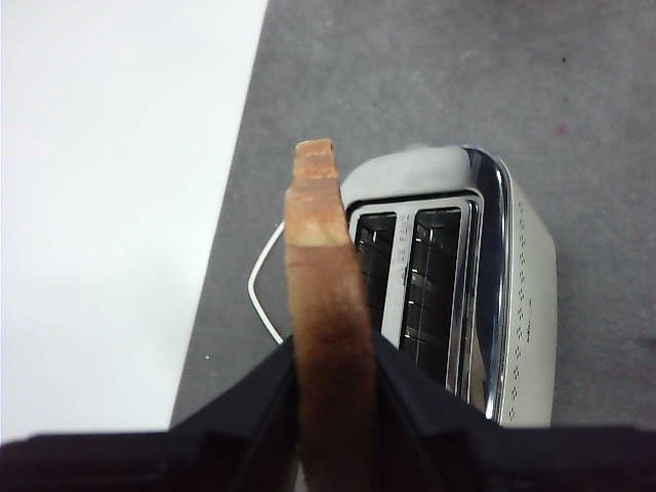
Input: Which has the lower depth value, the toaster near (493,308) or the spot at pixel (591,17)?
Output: The toaster near (493,308), I think.
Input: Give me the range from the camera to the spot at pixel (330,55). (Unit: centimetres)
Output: It's 76.4 cm away.
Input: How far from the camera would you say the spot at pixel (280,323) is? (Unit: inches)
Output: About 25.6 in.
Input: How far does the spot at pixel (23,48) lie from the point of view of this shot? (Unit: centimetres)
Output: Close to 56.3 cm.
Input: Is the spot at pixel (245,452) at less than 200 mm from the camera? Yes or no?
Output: yes
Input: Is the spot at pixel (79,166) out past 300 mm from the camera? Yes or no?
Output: yes
